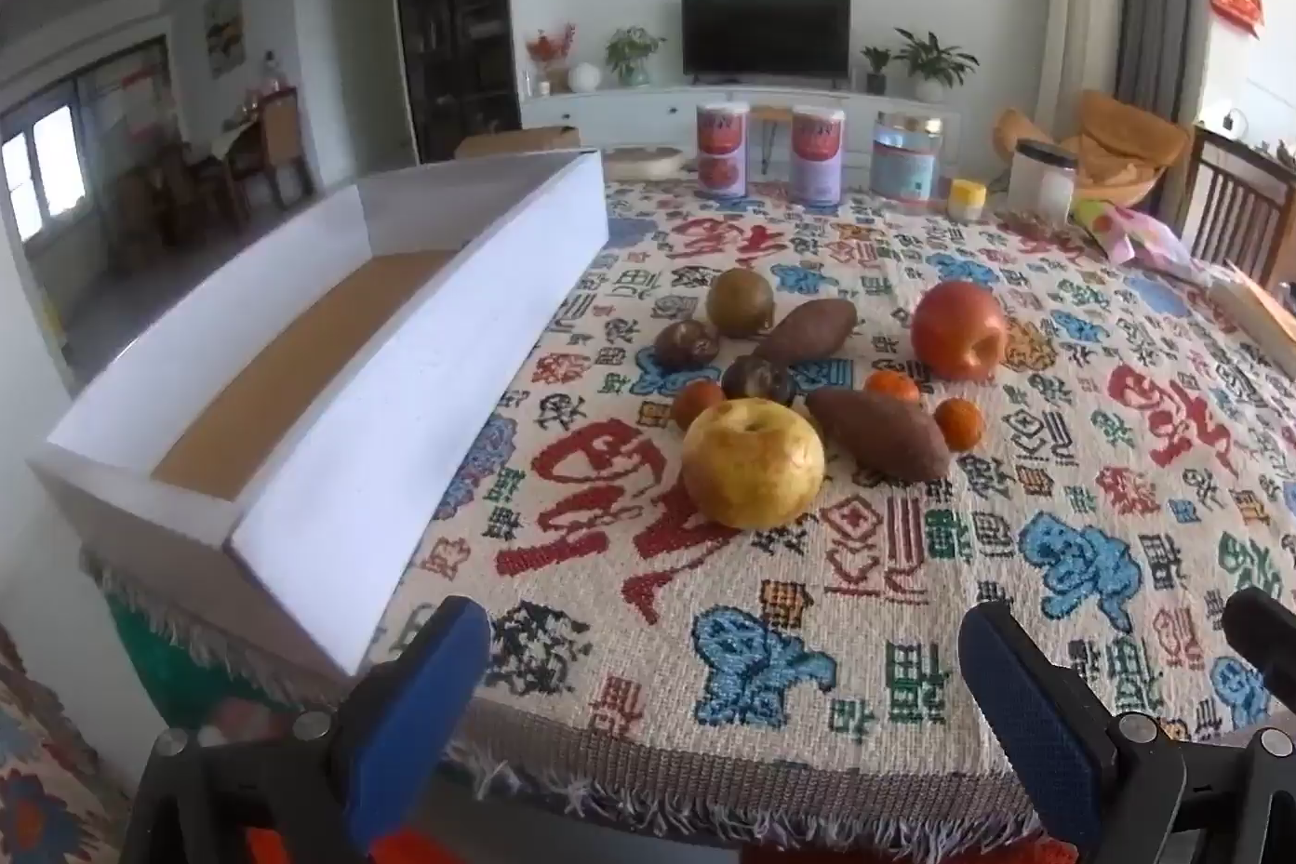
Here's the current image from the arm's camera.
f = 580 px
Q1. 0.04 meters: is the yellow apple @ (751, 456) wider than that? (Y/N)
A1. Y

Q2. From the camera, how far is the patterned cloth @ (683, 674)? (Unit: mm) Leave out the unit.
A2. 218

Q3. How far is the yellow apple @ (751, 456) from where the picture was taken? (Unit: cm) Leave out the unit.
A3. 24.7

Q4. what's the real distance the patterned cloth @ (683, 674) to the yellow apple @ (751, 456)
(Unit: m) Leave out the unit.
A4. 0.097

